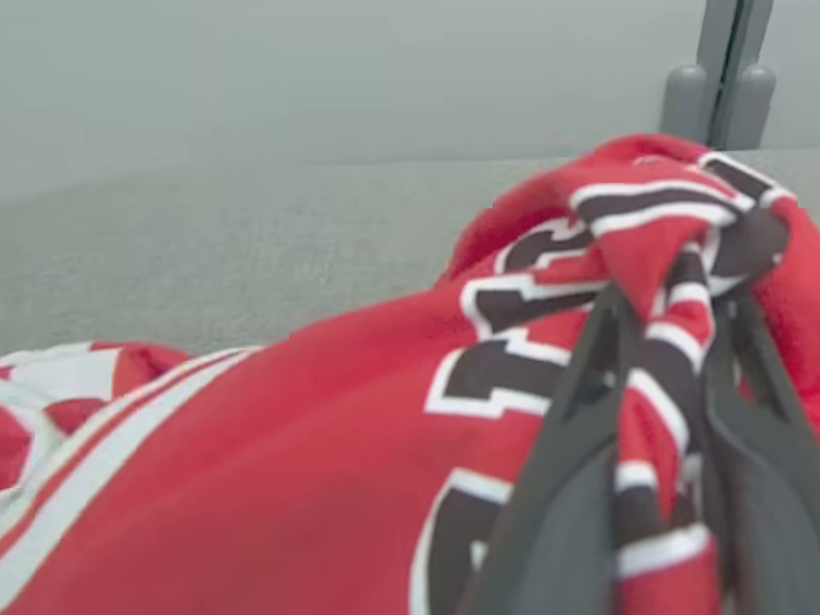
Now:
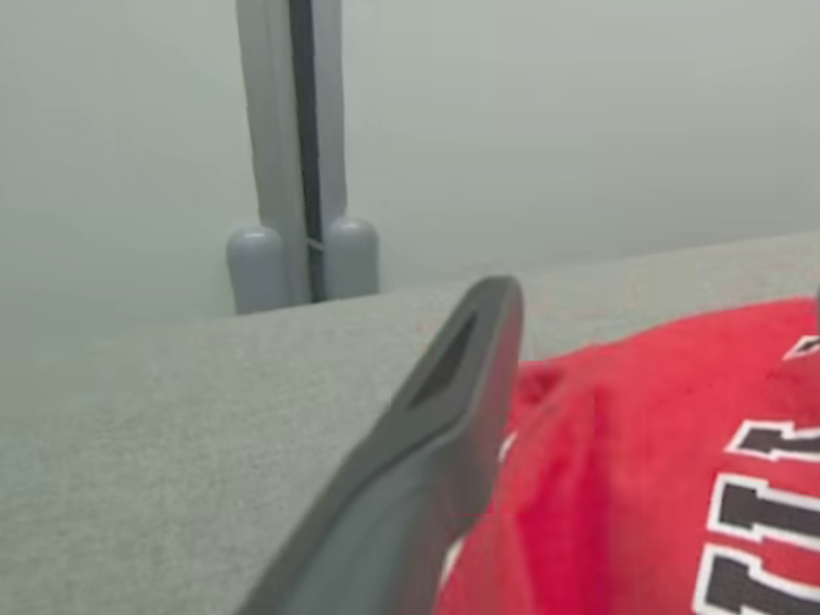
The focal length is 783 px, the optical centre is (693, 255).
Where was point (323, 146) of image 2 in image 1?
[757, 5]
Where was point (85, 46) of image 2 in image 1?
out of view
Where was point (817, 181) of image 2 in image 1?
out of view
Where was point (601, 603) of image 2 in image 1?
moved
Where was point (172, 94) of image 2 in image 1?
out of view
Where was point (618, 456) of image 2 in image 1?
moved
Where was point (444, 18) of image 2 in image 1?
out of view
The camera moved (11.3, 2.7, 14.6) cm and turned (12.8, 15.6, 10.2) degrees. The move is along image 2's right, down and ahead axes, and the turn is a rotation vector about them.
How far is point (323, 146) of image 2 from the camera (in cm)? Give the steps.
Match in image 1: (757, 5)
Lens distortion: small
Corrected for the turn = (757, 5) rotated by (-12.8, -15.6, -10.2) degrees = (515, 196)
Parallax in x = 515 - 323 = 192 px
Pixels from centre = 515 - 693 = -178 px
Depth = (focal length * move right - pixels from centre * move ahead) / parallax = (783 * 11.3 - (-178) * 14.6) / 192 = (8847.9 - (-2598.8)) / 192 = 11446.7 / 192 = 59.6 cm
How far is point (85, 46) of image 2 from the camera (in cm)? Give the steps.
Match in image 1: out of view, so can't triangulate
Estimated depth ≈ 48.5 cm
